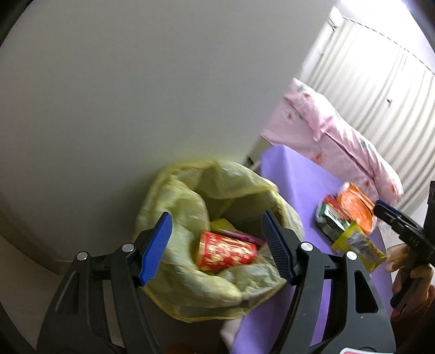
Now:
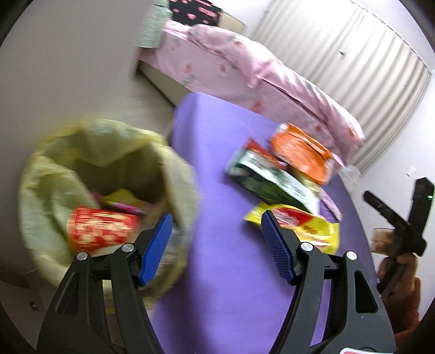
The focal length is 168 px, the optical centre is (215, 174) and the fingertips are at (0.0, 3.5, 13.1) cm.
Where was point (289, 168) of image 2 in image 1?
[349, 219]
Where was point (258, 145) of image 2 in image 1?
[332, 200]
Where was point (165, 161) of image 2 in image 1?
[282, 207]
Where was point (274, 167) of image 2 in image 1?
[341, 218]
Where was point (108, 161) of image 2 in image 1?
[227, 197]
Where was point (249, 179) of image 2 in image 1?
[327, 226]
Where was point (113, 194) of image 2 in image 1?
[216, 222]
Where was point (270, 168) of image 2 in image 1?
[339, 219]
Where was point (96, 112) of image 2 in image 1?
[226, 155]
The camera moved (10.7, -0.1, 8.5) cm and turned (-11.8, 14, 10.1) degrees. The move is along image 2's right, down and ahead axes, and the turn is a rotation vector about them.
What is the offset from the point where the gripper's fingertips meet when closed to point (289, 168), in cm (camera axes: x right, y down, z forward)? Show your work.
Same point in image 1: (349, 219)
Lens distortion: too large to triangulate
Estimated depth ≈ 33.0 cm
Right of the camera ≈ 15.5 cm
Down from the camera ≈ -1.2 cm
Offset = (right, down, depth) - fingertips = (15.5, -1.2, 33.0) - (0.0, 3.5, 13.1) = (15.5, -4.7, 19.9) cm
Between the fingers? no
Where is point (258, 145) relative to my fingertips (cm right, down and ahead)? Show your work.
Same point in image 1: (332, 200)
Lens distortion: too large to triangulate
Estimated depth ≈ 26.8 cm
Right of the camera ≈ 7.0 cm
Down from the camera ≈ -4.7 cm
Offset = (right, down, depth) - fingertips = (7.0, -4.7, 26.8) - (0.0, 3.5, 13.1) = (7.0, -8.2, 13.7) cm
Between the fingers? no
